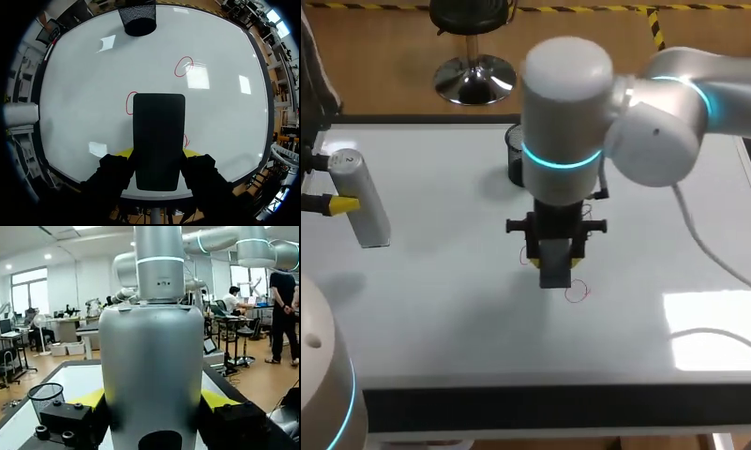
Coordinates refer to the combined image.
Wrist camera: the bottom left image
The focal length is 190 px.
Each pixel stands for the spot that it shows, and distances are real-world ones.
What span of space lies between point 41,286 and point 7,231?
3.005 metres

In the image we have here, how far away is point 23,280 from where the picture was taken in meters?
4.990

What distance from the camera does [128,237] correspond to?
384.5cm

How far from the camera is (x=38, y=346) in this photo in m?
4.429

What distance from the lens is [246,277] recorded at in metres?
5.008

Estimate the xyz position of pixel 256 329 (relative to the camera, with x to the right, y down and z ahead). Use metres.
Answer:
(1.612, -0.110, 2.483)

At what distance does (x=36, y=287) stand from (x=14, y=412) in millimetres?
6019

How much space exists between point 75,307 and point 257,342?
5.000m

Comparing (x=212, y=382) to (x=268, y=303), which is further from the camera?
(x=268, y=303)

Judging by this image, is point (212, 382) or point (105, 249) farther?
point (105, 249)

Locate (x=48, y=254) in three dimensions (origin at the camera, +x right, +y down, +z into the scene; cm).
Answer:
(-268.1, -214.1, 402.2)

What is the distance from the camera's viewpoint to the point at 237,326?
257.6 cm

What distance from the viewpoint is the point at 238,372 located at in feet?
7.525

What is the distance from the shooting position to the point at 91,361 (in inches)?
34.42

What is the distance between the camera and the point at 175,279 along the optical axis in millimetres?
330

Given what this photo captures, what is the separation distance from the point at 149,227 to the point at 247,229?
1.337 feet

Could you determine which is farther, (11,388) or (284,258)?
(11,388)
